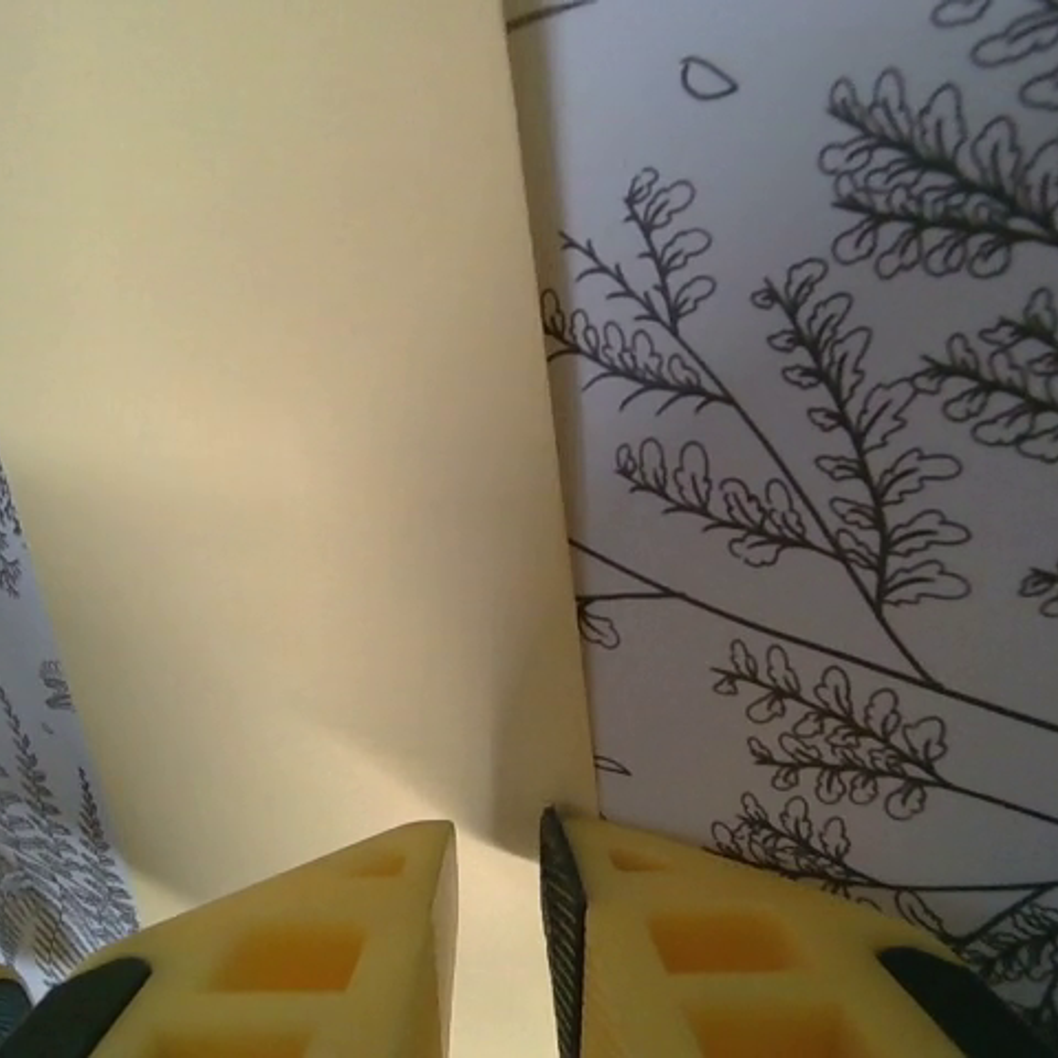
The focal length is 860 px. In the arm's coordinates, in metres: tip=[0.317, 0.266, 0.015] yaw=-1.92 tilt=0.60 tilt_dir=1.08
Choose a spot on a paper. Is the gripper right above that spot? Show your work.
Paper: pixel (252, 439)
Where the gripper would land: (520, 845)
Gap right in the picture ≈ -0.033 m
Gap up in the picture ≈ 0.042 m
Picture right, in the arm's axes = (cos(yaw), sin(yaw)) = (cos(-1.92), sin(-1.92)) = (-0.342, -0.940)
Picture up, in the arm's axes = (-sin(yaw), cos(yaw)) = (0.940, -0.342)
Move = gap right × picture right + gap up × picture up = -0.033 × (-0.342, -0.940) + 0.042 × (0.940, -0.342) = (0.051, 0.017) m
New position = tip + move = (0.317, 0.266) + (0.051, 0.017) = (0.368, 0.283) m
Distance to move = √(0.051² + 0.017²) = 0.054 m
Lined up (within 0.02 m)? 0.054 ≥ 0.02, so no
